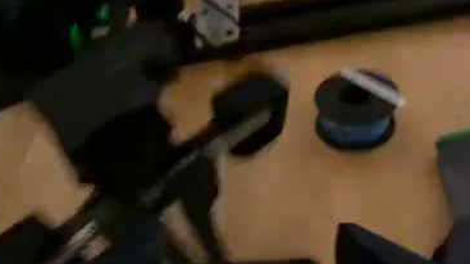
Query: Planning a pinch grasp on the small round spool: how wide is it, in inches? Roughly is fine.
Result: 3
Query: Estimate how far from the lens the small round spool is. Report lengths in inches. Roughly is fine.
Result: 13
